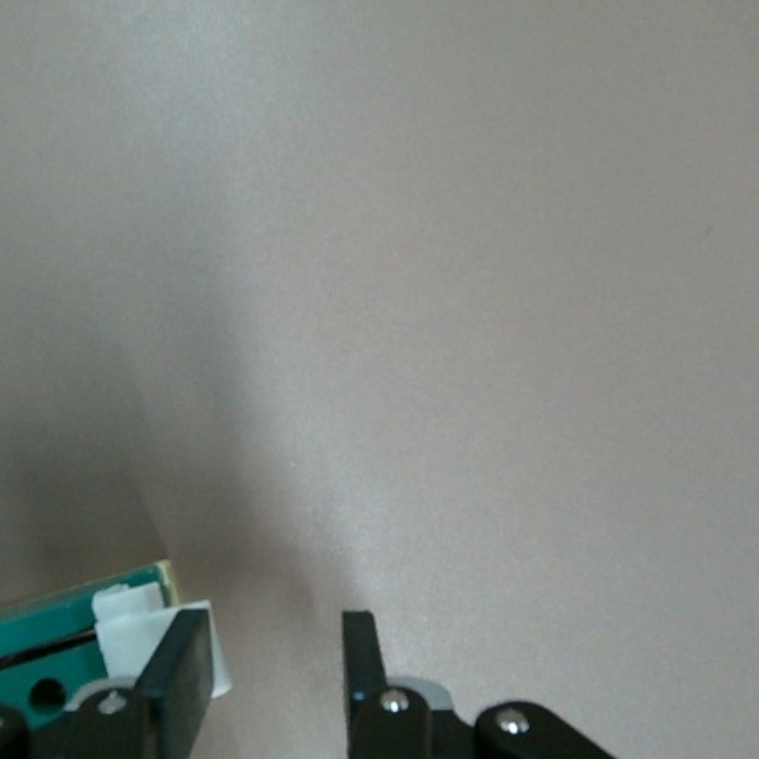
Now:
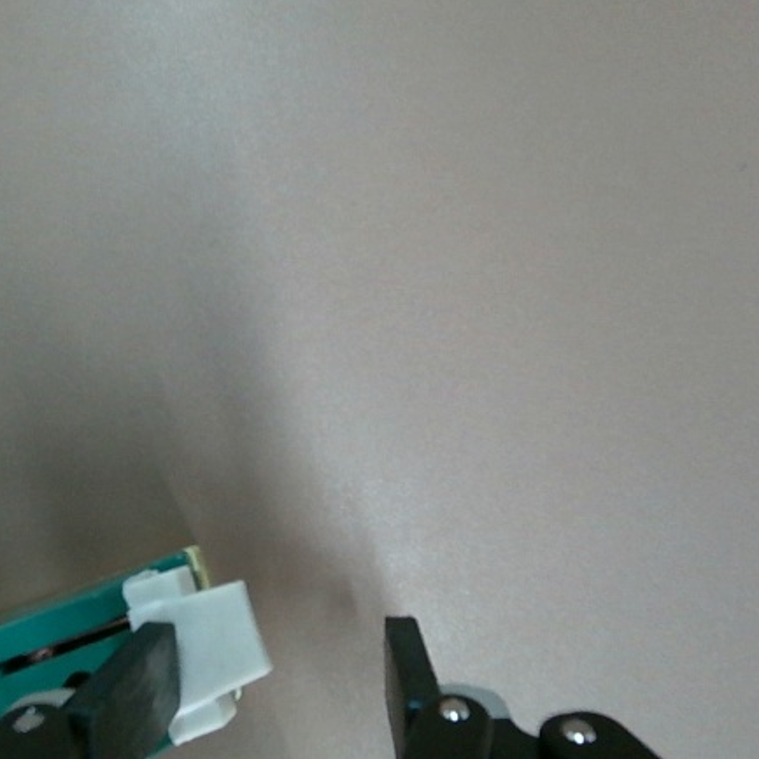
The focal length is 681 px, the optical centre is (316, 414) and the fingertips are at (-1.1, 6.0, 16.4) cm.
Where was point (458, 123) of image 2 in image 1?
[444, 169]
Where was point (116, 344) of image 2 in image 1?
[102, 360]
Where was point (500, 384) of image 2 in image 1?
[469, 422]
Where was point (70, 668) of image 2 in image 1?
[38, 675]
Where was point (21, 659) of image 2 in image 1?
out of view
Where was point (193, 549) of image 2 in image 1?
[165, 564]
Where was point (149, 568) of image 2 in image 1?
[120, 582]
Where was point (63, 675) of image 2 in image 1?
[31, 681]
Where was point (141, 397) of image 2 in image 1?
[123, 412]
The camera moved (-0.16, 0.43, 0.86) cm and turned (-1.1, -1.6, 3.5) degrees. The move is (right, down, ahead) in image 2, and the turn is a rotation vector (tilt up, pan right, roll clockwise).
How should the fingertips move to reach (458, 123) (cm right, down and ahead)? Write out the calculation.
Same point in image 1: (444, 169)
Lens distortion: small
Corrected for the turn = (444, 169) rotated by (1.1, 1.6, -3.5) degrees = (449, 145)
Disparity in y = 145 - 123 = 22 px
Pixels from centre = 145 - 414 = -269 px
Depth = (focal length · move down - pixels from centre · move ahead) / disparity = (681 · 0.43 - (-269) · 0.86) / 22 = (292.83 - (-231.34)) / 22 = 524.17 / 22 = 23.8 cm
Right of the camera = (x - centre x) · depth / focal length = (458 - 316) · 23.8 / 681 = 5.0 cm
Down from the camera = (y - centre y) · depth / focal length = (123 - 414) · 23.8 / 681 = -10.2 cm
From the fingertips = (right, down, depth) - fingertips = (5.0, -10.2, 23.8) - (-1.1, 6.0, 16.4) = (6.1, -16.2, 7.4) cm
Between the fingers? no
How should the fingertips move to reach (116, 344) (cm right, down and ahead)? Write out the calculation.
Same point in image 1: (102, 360)
Lens distortion: small
Corrected for the turn = (102, 360) rotated by (1.1, 1.6, -3.5) degrees = (119, 360)
Disparity in y = 360 - 344 = 16 px
Pixels from centre = 360 - 414 = -54 px
Depth = (focal length · move down - pixels from centre · move ahead) / disparity = (681 · 0.43 - (-54) · 0.86) / 16 = (292.83 - (-46.44)) / 16 = 339.27 / 16 = 21.2 cm
Right of the camera = (x - centre x) · depth / focal length = (116 - 316) · 21.2 / 681 = -6.2 cm
Down from the camera = (y - centre y) · depth / focal length = (344 - 414) · 21.2 / 681 = -2.2 cm
From the fingertips = (right, down, depth) - fingertips = (-6.2, -2.2, 21.2) - (-1.1, 6.0, 16.4) = (-5.1, -8.2, 4.8) cm
Between the fingers? no
